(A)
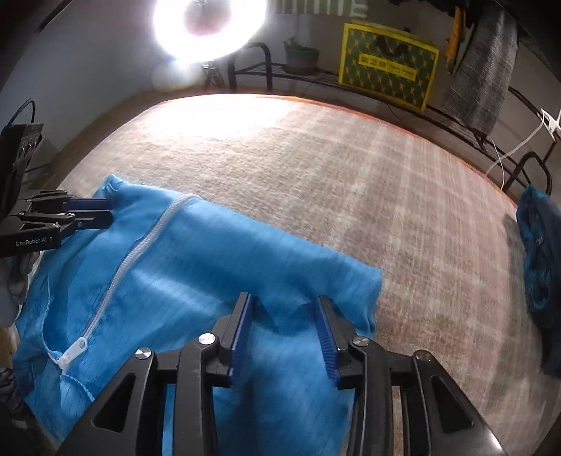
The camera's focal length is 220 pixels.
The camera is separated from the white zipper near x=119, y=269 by 0.15 meters.
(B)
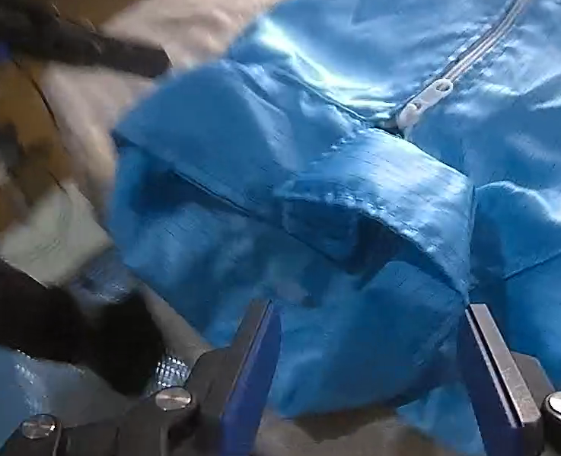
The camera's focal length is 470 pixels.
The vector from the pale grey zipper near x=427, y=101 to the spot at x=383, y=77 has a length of 0.04 meters.
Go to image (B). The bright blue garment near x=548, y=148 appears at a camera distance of 0.20 meters.
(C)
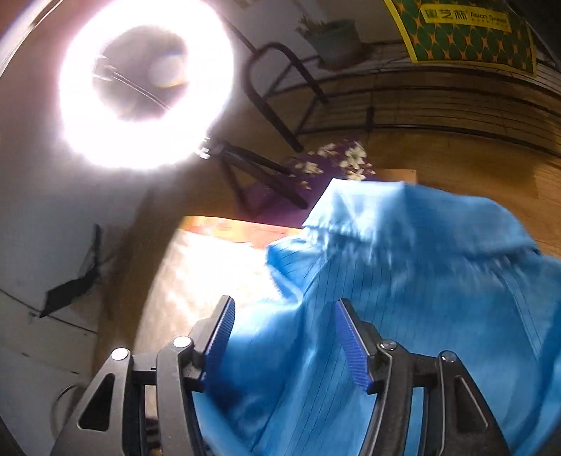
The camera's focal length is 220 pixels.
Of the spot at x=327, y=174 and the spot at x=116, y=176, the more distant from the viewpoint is the spot at x=116, y=176.
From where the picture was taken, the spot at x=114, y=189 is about 1.79 meters away.
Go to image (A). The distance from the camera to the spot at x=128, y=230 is 0.17 meters.
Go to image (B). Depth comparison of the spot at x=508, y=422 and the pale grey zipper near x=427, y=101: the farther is the pale grey zipper near x=427, y=101.
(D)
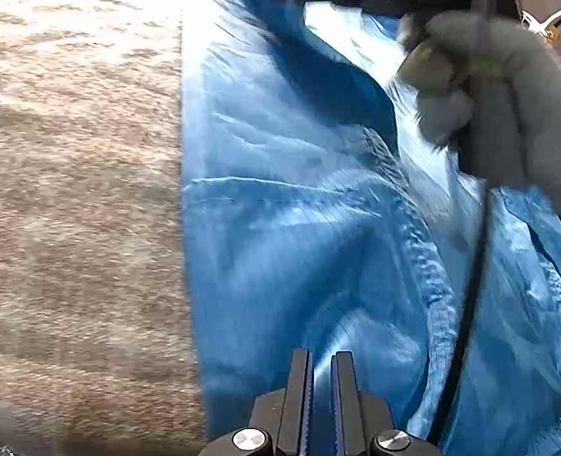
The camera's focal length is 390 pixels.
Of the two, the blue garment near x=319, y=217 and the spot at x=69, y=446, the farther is the blue garment near x=319, y=217.
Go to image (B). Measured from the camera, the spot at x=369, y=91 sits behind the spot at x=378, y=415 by 0.06 meters.
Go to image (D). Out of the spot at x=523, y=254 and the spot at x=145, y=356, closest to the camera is the spot at x=145, y=356.
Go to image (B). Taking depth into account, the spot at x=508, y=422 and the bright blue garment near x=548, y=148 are 0.17 meters apart.
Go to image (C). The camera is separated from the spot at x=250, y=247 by 0.25 meters.
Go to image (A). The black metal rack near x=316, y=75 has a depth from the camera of 0.73 meters.
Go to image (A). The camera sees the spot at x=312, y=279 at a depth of 0.13 meters.
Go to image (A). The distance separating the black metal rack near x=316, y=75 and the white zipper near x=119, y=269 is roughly 1.00 meters.
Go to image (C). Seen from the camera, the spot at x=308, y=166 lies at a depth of 0.47 meters.
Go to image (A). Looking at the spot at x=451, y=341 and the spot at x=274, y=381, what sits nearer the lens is the spot at x=274, y=381.
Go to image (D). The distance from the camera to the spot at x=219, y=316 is 0.16 meters.
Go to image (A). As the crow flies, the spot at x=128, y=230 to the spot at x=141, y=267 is 0.05 meters.
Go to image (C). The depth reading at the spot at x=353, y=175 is 0.39 meters.
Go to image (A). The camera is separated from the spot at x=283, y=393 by 0.10 meters.
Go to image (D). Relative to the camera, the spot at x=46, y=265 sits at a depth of 0.14 meters.
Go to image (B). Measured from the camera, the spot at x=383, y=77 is 0.26 meters away.
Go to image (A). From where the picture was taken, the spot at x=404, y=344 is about 0.13 meters away.
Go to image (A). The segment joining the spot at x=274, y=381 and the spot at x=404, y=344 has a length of 0.10 meters.
